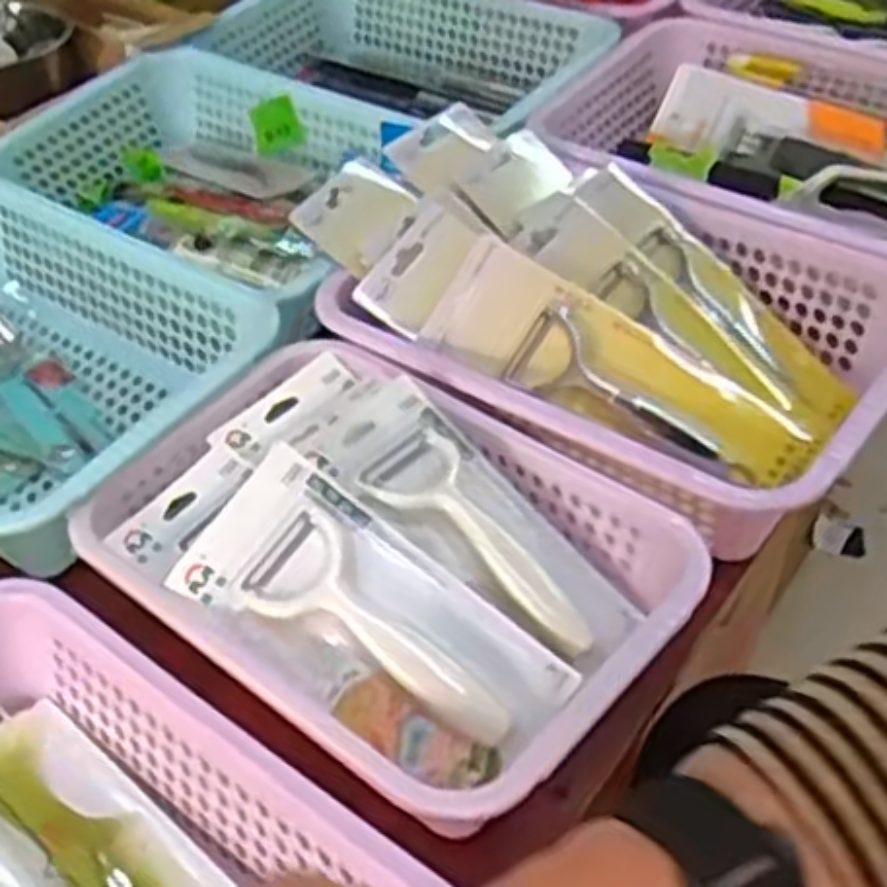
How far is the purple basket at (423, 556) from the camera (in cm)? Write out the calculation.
Edge pixels: (189, 417), (591, 733)
Real size ≈ 28.0 cm
Size in the image = sqrt((591 - 189)^2 + (733 - 417)^2) = 511 px
Focal length ≈ 1210 px
Depth = focal length * real size / size in the image = 1210 * 28.0 / 511 = 66.3 cm
